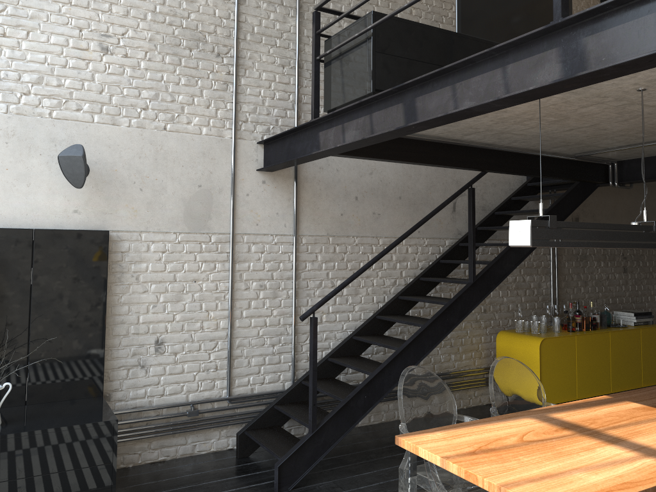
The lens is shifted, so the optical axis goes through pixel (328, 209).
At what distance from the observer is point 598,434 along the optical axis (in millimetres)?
2718

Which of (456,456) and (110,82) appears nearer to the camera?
(456,456)

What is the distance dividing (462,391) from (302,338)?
1.95 meters

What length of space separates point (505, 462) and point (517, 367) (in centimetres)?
126

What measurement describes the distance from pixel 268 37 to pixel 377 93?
2.03 m

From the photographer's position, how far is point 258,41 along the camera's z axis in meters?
4.85

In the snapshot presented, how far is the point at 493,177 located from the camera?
242 inches

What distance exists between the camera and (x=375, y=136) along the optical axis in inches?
128

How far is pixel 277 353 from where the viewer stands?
4.78 metres

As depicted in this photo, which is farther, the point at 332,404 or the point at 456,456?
the point at 332,404

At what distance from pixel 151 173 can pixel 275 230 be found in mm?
1124

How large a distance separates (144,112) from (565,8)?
3155 millimetres

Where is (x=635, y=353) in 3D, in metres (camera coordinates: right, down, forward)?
(3.34, 1.57, 6.16)

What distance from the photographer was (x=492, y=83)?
2562 mm

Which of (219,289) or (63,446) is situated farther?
(219,289)

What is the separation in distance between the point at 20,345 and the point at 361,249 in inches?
112

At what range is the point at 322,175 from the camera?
16.7 ft

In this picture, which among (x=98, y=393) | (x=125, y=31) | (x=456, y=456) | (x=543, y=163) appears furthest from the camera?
(x=543, y=163)

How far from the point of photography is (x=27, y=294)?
3.80m

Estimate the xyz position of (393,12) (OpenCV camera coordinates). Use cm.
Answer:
(37, -111, 320)

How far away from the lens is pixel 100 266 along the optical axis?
13.2 ft

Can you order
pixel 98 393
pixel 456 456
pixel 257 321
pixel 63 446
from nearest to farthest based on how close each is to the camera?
pixel 456 456 → pixel 63 446 → pixel 98 393 → pixel 257 321

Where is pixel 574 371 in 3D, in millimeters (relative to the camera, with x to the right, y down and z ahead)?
(2465, 1624, 5659)
